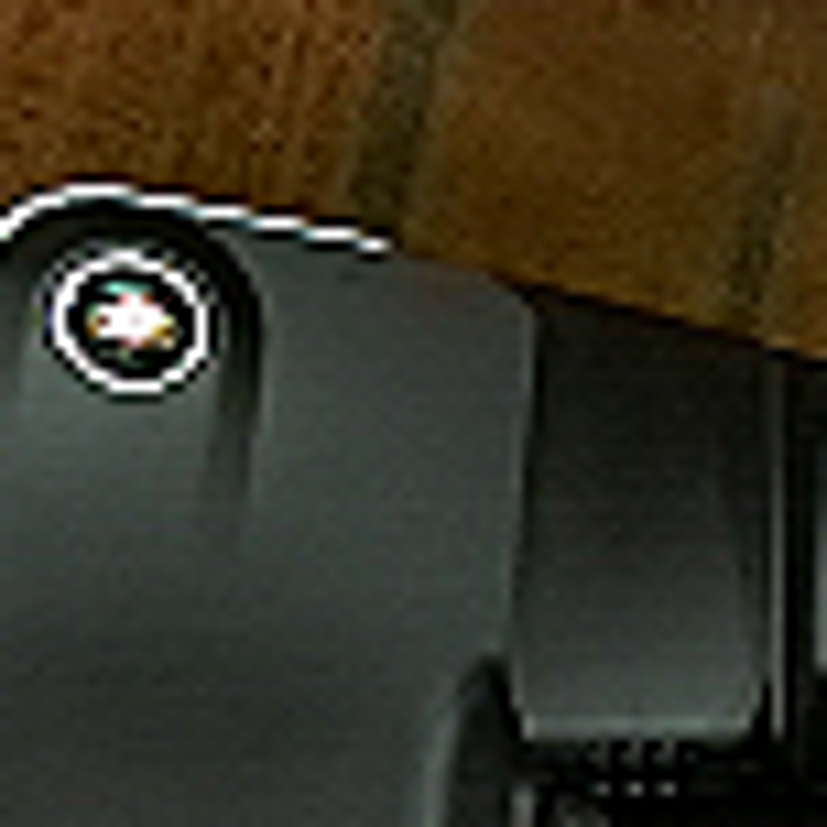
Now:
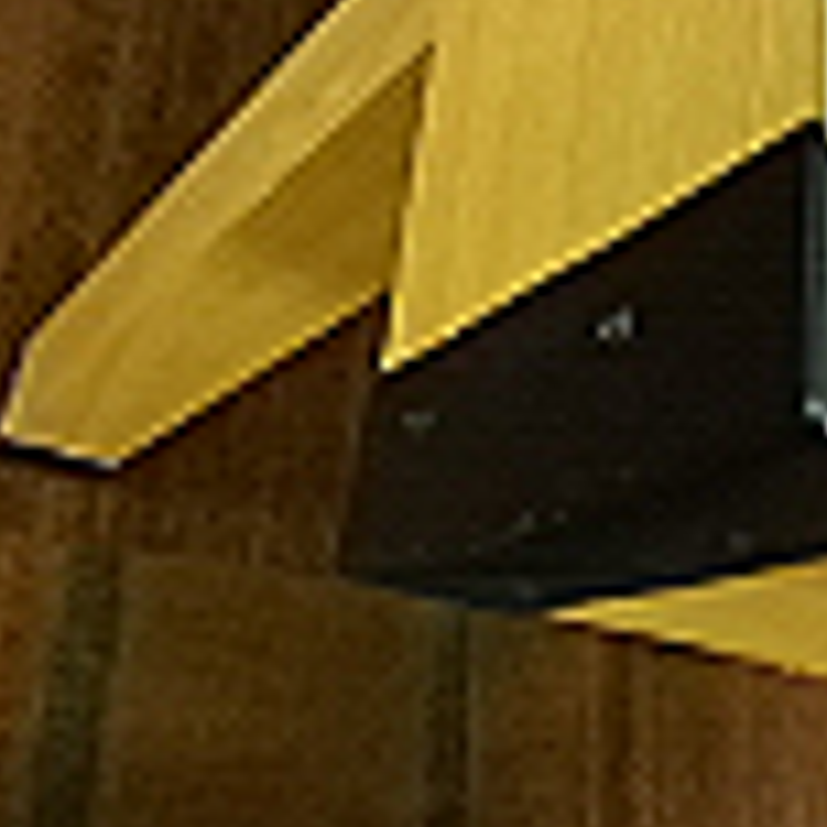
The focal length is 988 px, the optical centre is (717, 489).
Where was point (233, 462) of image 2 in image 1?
out of view
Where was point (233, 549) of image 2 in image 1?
out of view
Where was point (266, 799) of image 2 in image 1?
[572, 234]
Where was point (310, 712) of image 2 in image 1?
[626, 160]
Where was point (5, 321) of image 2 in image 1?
out of view
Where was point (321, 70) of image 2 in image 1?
out of view
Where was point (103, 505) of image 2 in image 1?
out of view
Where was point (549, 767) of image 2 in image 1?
out of view
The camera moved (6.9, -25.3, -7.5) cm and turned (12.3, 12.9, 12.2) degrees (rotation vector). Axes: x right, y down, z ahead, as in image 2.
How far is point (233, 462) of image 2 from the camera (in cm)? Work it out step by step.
In image 1: out of view, so can't triangulate
Estimated depth ≈ 87.1 cm
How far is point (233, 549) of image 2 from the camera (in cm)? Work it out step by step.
In image 1: out of view, so can't triangulate
Estimated depth ≈ 85.7 cm
